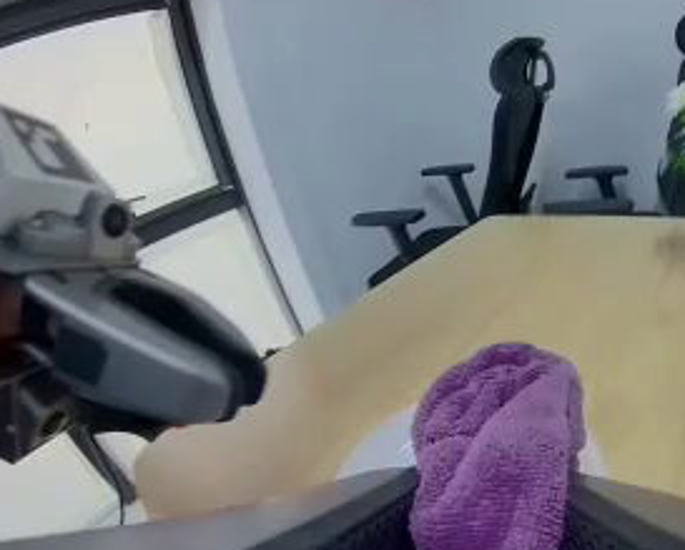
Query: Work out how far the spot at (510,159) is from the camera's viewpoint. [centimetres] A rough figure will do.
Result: 99
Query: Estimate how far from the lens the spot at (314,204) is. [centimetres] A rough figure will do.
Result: 146
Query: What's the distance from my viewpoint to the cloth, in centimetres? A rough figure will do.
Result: 7
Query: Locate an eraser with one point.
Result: Not in this picture.
